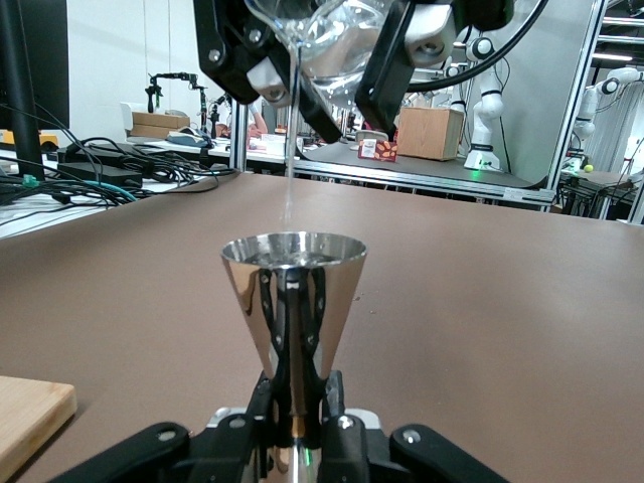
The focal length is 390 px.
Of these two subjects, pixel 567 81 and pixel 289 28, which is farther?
pixel 567 81

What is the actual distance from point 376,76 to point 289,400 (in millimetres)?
180

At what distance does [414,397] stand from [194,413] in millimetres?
153

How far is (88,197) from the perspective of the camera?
0.736 m

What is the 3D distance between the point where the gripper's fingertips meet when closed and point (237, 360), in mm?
154

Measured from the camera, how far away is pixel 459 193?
5.690 ft

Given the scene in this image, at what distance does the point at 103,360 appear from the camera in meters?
0.285

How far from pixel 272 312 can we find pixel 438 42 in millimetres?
194

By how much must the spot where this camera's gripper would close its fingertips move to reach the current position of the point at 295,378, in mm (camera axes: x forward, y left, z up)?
(-51, -2, 24)

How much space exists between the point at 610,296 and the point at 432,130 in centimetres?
223.0

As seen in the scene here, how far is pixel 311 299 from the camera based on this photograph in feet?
0.340

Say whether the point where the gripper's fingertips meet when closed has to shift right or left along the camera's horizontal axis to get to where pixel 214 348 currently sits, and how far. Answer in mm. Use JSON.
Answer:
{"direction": "left", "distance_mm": 80}

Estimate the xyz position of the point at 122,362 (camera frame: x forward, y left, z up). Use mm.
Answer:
(286, 150, -86)

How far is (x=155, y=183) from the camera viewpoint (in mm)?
942

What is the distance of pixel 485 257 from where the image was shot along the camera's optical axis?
2.110ft

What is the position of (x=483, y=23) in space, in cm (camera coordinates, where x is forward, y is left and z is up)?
(25.2, -10.3, 14.5)

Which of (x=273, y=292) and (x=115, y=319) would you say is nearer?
(x=273, y=292)

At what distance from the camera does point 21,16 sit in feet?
2.341

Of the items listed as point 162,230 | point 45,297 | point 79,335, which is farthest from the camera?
point 162,230

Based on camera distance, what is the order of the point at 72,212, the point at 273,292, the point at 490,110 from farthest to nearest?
1. the point at 490,110
2. the point at 72,212
3. the point at 273,292

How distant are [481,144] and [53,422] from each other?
2409 millimetres

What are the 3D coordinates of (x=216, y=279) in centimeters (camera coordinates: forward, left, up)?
(44.6, 12.4, -3.8)

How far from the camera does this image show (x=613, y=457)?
0.249 meters

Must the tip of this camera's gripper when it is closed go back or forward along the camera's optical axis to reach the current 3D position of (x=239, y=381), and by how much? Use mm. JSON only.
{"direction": "forward", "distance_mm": 116}

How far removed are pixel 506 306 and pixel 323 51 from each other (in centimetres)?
36.0

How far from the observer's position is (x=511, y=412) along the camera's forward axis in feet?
0.915

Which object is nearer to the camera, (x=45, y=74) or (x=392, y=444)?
(x=392, y=444)
